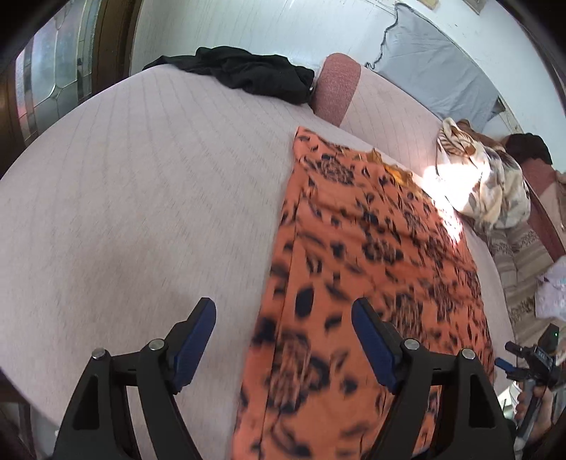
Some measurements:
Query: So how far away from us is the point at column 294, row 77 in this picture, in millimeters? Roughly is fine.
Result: 434 millimeters.
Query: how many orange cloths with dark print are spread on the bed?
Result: One
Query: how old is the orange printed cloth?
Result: Can't tell from a photo
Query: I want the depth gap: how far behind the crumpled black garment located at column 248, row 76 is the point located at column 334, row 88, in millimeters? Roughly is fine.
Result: 104 millimeters.
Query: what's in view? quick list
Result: Bed with a pale cover, orange patterned cloth, dark clothing, pillows, bundled fabrics, gripper fingers
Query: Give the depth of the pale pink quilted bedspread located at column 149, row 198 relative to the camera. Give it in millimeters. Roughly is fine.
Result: 190 millimeters.
